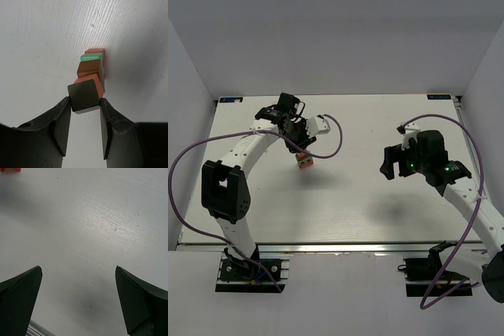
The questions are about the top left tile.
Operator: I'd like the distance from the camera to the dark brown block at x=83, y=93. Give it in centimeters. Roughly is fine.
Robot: around 14 centimeters
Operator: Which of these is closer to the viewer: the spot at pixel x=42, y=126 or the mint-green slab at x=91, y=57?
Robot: the spot at pixel x=42, y=126
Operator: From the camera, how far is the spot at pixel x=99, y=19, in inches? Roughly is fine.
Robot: around 9 inches
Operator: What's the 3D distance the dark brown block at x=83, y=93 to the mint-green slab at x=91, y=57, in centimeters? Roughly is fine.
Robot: around 8 centimeters
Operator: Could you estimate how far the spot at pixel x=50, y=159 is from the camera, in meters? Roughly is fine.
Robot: around 0.08 meters
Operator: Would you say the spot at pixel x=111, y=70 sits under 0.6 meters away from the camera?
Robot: yes
